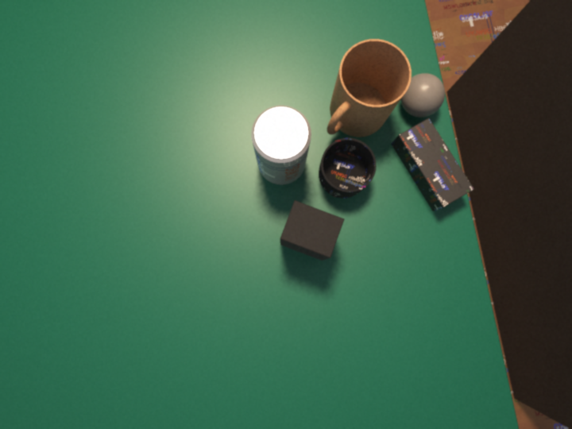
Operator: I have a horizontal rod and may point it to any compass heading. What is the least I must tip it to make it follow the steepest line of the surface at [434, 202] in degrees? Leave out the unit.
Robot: 89
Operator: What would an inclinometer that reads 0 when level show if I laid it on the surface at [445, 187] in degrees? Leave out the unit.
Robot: 0
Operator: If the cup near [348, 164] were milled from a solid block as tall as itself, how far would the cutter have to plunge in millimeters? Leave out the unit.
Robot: 49
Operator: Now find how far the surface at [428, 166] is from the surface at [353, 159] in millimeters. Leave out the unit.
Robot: 100
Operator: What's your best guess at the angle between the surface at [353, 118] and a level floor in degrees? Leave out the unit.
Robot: 89
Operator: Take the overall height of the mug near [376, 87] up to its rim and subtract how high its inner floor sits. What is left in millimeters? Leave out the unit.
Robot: 106
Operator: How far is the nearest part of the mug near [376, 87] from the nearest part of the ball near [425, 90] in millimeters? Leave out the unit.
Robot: 13
